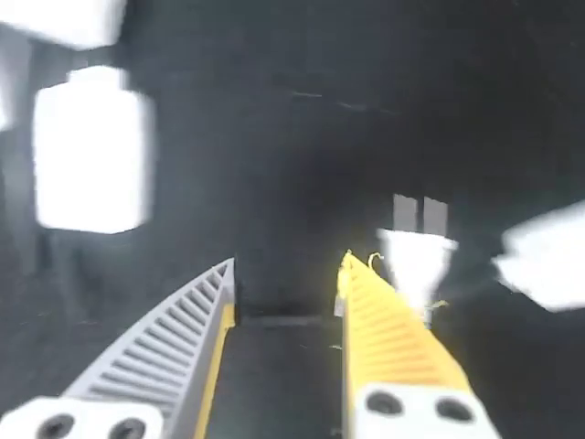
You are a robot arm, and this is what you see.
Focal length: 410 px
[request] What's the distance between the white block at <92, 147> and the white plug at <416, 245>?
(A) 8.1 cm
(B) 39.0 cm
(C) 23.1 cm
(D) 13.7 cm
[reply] (D) 13.7 cm
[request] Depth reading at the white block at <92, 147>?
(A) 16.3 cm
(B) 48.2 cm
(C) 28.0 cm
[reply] (A) 16.3 cm
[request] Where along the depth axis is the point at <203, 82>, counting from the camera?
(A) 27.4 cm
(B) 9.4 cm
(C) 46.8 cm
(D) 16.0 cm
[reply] (D) 16.0 cm
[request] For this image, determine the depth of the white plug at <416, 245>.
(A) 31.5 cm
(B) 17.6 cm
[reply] (B) 17.6 cm
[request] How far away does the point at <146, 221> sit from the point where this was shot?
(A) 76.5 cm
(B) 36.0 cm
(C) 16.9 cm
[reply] (C) 16.9 cm
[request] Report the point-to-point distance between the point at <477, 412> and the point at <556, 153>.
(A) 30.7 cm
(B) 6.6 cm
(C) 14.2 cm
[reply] (C) 14.2 cm
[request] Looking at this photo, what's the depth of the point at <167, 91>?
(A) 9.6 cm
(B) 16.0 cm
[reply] (B) 16.0 cm
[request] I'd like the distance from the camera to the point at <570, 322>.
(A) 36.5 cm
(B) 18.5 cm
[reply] (B) 18.5 cm
